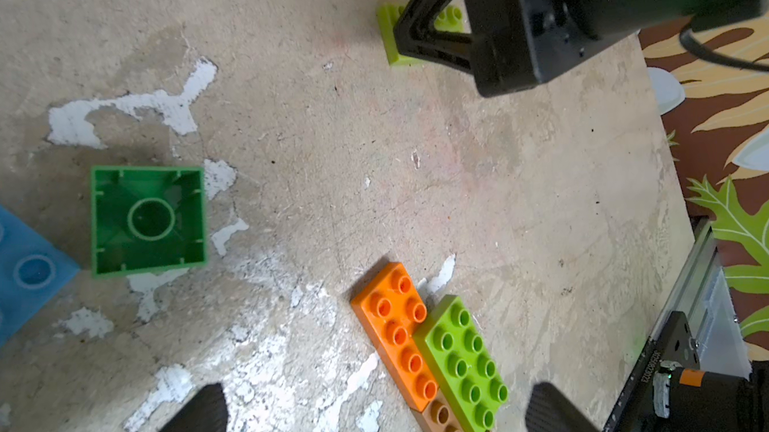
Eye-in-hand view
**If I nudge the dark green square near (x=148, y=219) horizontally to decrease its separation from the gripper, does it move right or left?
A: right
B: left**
A

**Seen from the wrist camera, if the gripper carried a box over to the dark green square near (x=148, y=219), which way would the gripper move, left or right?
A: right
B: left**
B

